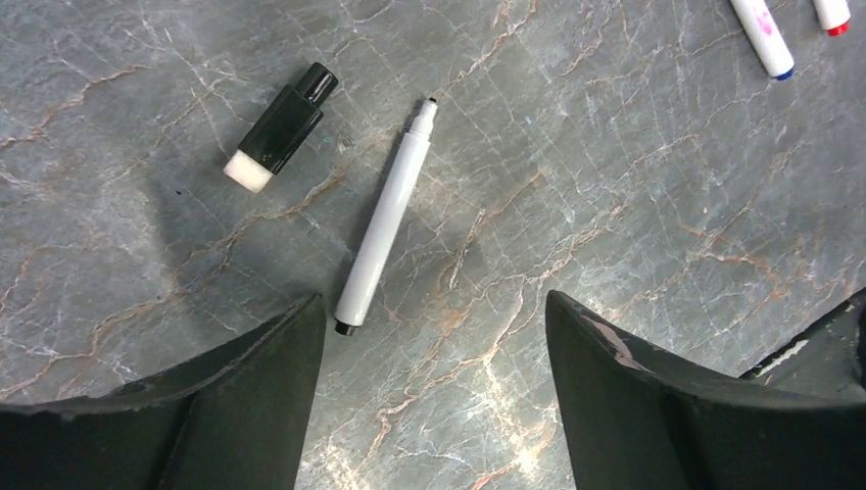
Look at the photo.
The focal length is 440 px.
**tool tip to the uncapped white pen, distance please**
3.3 centimetres.

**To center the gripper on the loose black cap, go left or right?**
Left.

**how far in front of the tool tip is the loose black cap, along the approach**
2.3 centimetres.

